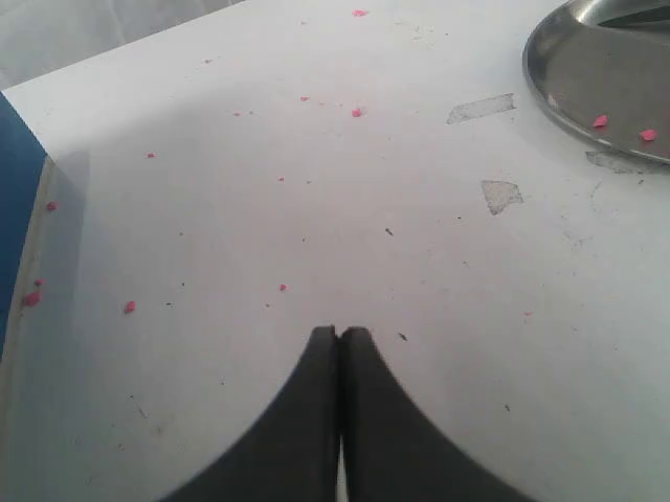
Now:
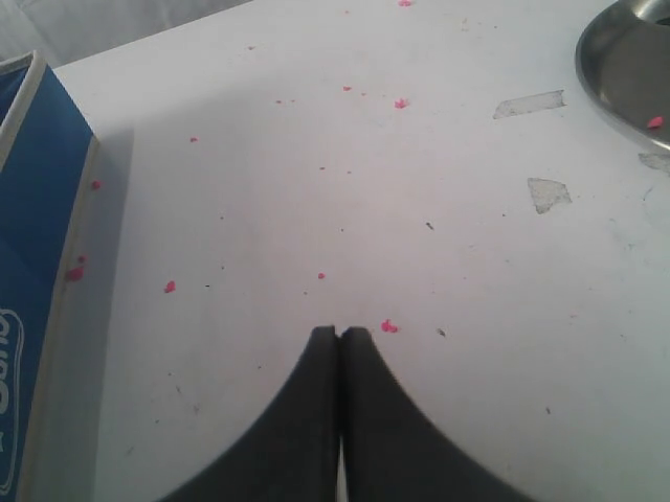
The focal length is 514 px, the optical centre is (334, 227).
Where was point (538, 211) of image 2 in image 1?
[492, 212]
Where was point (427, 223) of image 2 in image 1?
[386, 229]
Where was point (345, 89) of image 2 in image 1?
[303, 99]
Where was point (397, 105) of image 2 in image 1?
[354, 113]
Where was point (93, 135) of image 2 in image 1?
[47, 156]
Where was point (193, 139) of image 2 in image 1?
[150, 155]
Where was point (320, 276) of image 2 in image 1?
[282, 288]
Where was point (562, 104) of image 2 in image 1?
[512, 106]
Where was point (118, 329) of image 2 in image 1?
[77, 354]
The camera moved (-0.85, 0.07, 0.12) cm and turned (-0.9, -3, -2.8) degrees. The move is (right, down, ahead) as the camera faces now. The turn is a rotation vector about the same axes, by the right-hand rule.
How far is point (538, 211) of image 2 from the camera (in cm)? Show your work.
Match in image 1: (492, 212)
Lens distortion: small
Without the rotation = (492, 212) rotated by (0.9, 3, 2.8) degrees = (523, 212)
Disparity in x = 523 - 538 = -15 px
Pixels from centre = 523 - 334 = 189 px
Depth = (focal length · move right - pixels from centre · move ahead) / disparity = (514 · (-0.85) - 189 · 0.12) / (-15) = (-436.9 - 22.68) / (-15) = -459.58 / (-15) = 30.6 cm
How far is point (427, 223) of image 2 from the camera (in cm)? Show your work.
Match in image 1: (386, 229)
Lens distortion: small
Without the rotation = (386, 229) rotated by (0.9, 3, 2.8) degrees = (413, 224)
Disparity in x = 413 - 427 = -14 px
Pixels from centre = 413 - 334 = 79 px
Depth = (focal length · move right - pixels from centre · move ahead) / disparity = (514 · (-0.85) - 79 · 0.12) / (-14) = (-436.9 - 9.48) / (-14) = -446.38 / (-14) = 31.9 cm
